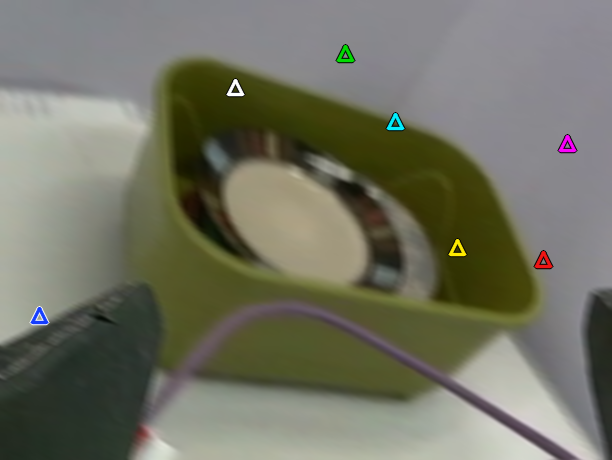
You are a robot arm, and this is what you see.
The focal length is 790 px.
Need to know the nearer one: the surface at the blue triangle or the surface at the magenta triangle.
The surface at the blue triangle
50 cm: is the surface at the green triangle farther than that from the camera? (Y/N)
Y
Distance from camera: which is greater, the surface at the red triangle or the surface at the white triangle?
The surface at the red triangle
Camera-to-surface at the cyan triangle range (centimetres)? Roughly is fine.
About 86 cm
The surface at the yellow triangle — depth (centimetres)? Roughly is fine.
About 87 cm
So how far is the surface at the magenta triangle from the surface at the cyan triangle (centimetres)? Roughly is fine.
About 25 cm
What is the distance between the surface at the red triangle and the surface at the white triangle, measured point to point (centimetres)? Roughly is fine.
About 47 cm
